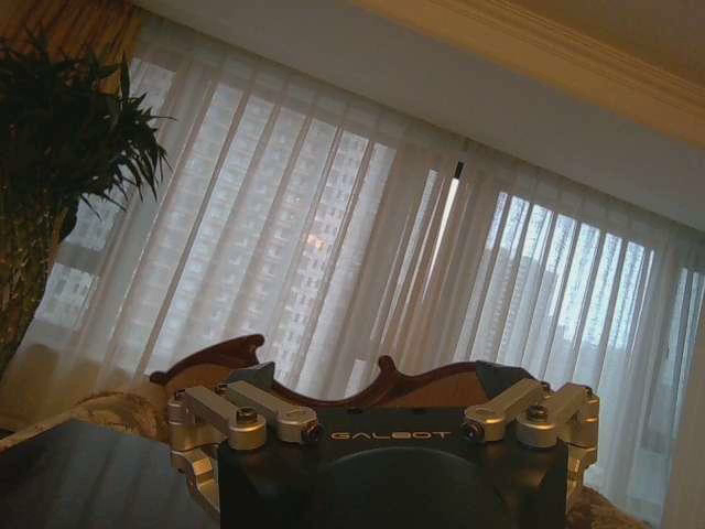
1. If I drew a straight line from the surface at (476, 209) to the surface at (563, 301), how long would it be? [m] No need to be exact.
0.8
2. Would the surface at (563, 301) be more than 1.1 m from the camera in this shot? Reply YES or NO.
YES.
3. How far away does the surface at (480, 200) sit from the point where this was shot? [m] No need to be exact.
2.7
4. Which of the surface at (311, 190) and the surface at (345, 64) is the camera farther from?
surface at (311, 190)
5. Estimate how far the surface at (480, 200) lies from the surface at (270, 315) in the physical scene. [m] No need to be exact.
1.4
6. the depth at the surface at (476, 209)? [m] No need to be exact.
2.7
7. Camera-to-surface at (270, 315) range? [m] No need to be exact.
2.4
